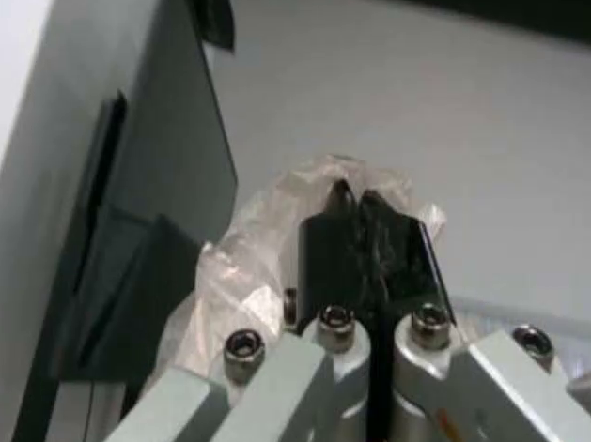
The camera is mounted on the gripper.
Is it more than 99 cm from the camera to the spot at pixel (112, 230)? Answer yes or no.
No

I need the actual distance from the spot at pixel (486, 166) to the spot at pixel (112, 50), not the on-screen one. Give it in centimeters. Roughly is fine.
201 cm

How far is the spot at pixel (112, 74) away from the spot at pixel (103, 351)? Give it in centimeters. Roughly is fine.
49 cm

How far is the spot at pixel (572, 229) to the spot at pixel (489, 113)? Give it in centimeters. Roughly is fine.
63 cm

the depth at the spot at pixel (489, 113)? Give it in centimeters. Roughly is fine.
250 cm

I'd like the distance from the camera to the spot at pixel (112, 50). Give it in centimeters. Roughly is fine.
103 cm

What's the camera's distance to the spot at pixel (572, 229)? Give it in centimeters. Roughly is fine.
233 cm

